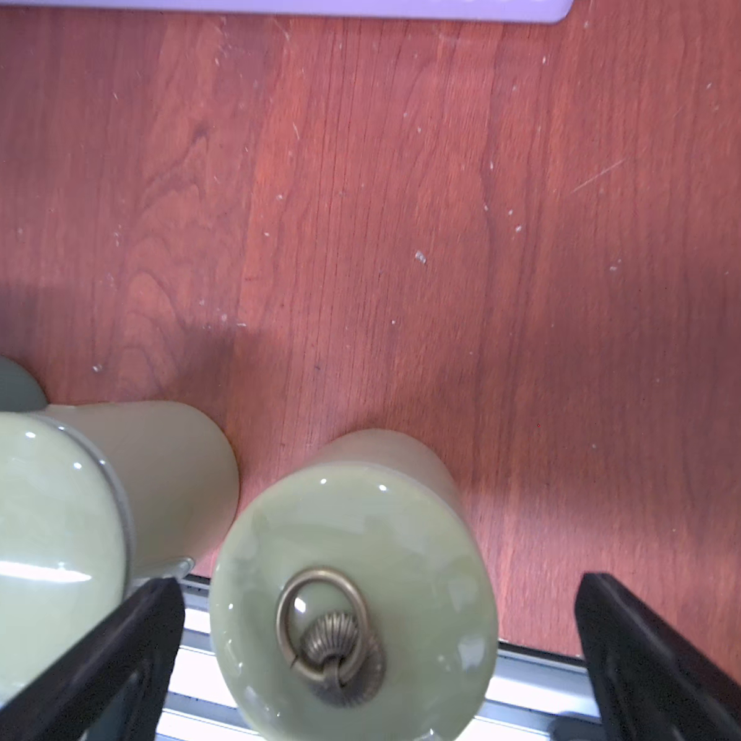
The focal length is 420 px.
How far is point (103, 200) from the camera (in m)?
0.21
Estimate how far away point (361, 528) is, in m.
0.10
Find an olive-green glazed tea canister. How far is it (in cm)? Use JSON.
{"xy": [353, 534], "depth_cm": 10.1}
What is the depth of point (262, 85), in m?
0.21
